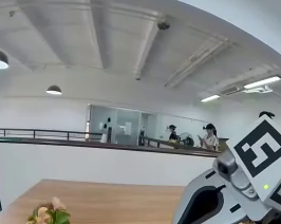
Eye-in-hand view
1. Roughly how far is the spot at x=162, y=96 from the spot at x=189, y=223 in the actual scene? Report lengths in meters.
Around 5.927 m
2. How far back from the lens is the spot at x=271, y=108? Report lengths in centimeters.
Around 385.4 cm
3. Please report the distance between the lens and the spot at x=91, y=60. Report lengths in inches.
Around 227.0 in
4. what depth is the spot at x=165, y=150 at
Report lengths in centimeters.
Around 104.9 cm
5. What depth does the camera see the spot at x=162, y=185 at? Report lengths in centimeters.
Around 98.9 cm
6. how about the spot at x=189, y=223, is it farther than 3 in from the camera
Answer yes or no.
Yes
